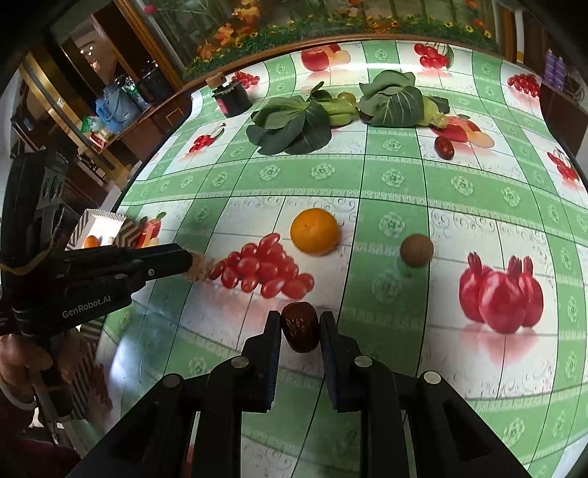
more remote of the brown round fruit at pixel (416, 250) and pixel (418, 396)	The brown round fruit at pixel (416, 250)
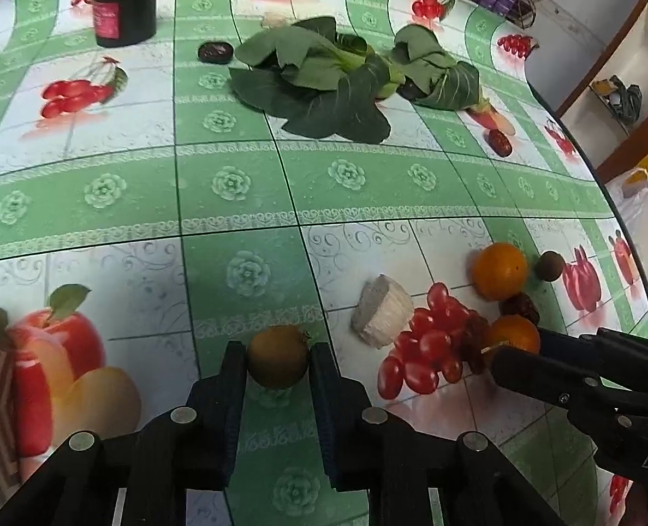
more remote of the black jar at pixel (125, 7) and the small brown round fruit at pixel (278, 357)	The black jar
